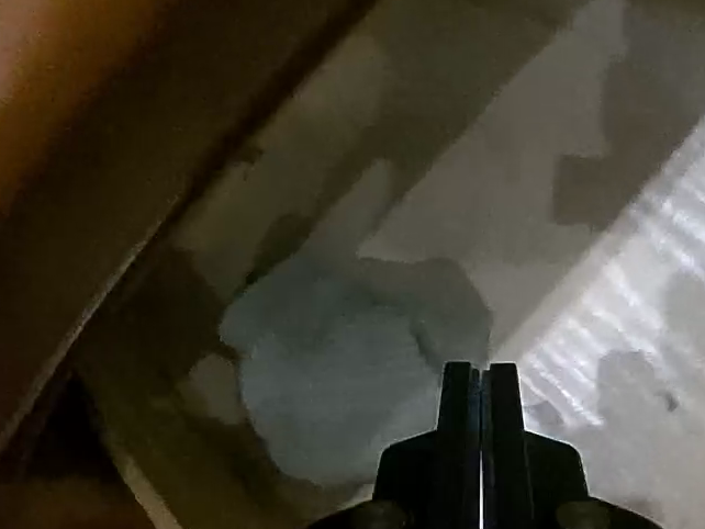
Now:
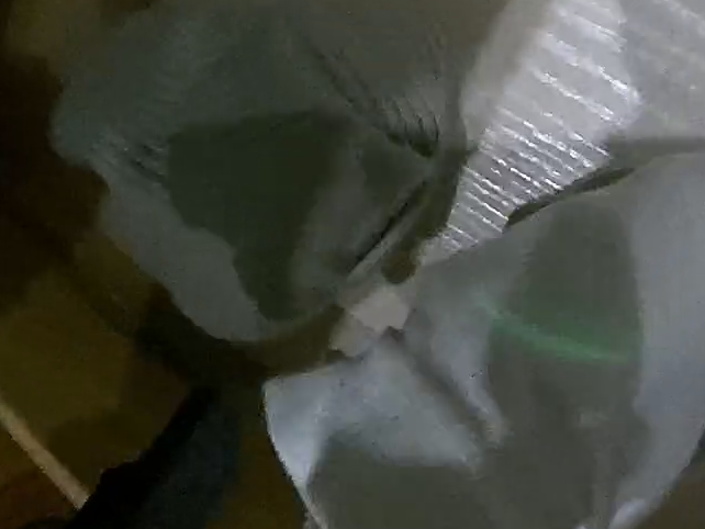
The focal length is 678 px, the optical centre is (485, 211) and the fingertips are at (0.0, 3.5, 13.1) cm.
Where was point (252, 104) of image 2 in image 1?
[366, 344]
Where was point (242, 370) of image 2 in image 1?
[294, 501]
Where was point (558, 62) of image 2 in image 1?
[534, 372]
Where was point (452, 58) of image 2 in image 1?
[485, 354]
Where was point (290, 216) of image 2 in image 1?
[366, 415]
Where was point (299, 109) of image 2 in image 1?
[396, 356]
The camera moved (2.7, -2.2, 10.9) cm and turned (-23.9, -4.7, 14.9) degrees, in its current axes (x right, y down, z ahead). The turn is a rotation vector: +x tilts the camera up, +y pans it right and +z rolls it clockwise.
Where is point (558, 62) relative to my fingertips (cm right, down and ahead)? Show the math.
Match in image 1: (534, 372)
Lens distortion: too large to triangulate
Estimated depth ≈ 14.4 cm
Right of the camera = (x - centre x) × depth / focal length = (558 - 485) × 14.4 / 678 = 1.6 cm
Down from the camera = (y - centre y) × depth / focal length = (62 - 211) × 14.4 / 678 = -3.2 cm
Offset = (right, down, depth) - fingertips = (1.6, -3.2, 14.4) - (0.0, 3.5, 13.1) = (1.6, -6.7, 1.3) cm
Between the fingers? no
